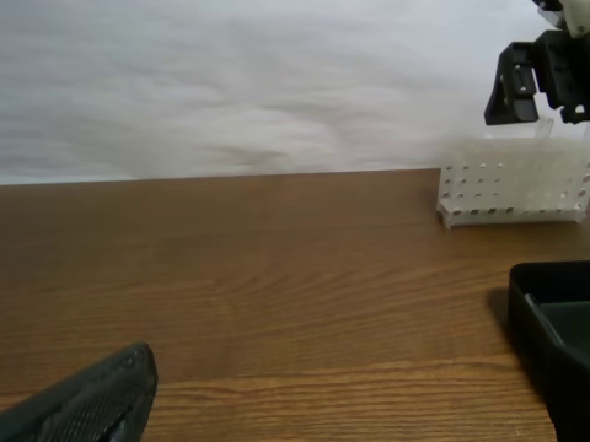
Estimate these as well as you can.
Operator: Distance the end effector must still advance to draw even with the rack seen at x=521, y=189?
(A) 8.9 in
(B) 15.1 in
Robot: (B) 15.1 in
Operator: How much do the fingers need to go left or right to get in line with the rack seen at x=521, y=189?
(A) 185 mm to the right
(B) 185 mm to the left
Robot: (A) 185 mm to the right
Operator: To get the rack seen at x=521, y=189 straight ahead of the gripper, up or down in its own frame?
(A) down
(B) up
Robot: (A) down
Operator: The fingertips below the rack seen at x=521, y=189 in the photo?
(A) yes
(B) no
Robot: (A) yes
